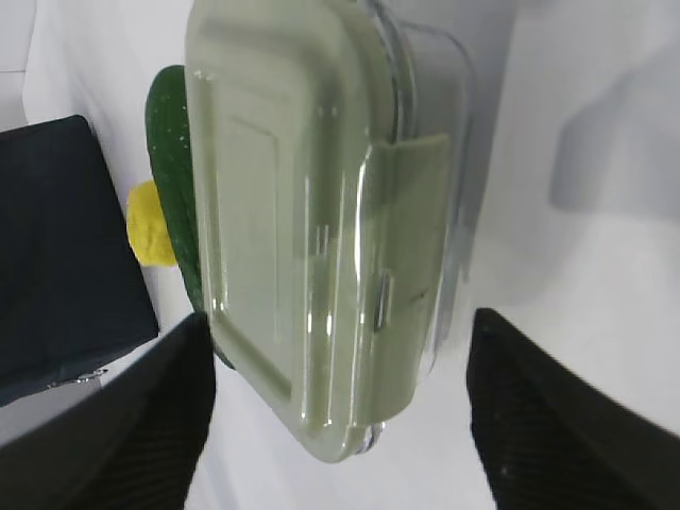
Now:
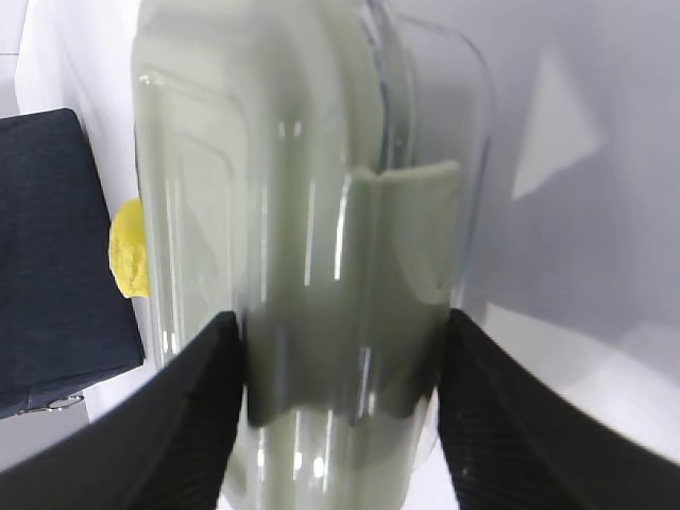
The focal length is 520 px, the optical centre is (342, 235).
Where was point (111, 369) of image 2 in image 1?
[130, 341]
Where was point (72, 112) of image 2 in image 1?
[83, 118]
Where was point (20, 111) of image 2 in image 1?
[28, 121]
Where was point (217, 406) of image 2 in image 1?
on the gripper
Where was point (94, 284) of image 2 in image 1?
[111, 267]
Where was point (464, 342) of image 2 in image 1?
on the gripper
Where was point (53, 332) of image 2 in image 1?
[79, 309]
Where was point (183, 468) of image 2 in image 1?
on the gripper
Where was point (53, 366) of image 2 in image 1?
[80, 339]
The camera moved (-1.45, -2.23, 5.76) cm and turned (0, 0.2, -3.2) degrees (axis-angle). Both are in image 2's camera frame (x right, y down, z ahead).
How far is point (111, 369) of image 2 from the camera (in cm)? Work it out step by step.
Same point in image 1: (130, 341)
Lens distortion: small
Without the rotation = (130, 341) rotated by (0, -0.2, 3.2) degrees = (122, 329)
Parallax in y = 329 − 369 = -40 px
Pixels from centre = 329 − 235 = 94 px
Depth = (focal length × move down − pixels from centre × move ahead) / parallax = (520 × (-2.23) − 94 × 5.76) / (-40) = (-1159.6 − 541.44) / (-40) = -1701.04 / (-40) = 42.5 cm
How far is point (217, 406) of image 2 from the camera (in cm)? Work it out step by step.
Same point in image 1: it moves with the camera, so can't triangulate
Depth by eye ≈ 9.5 cm
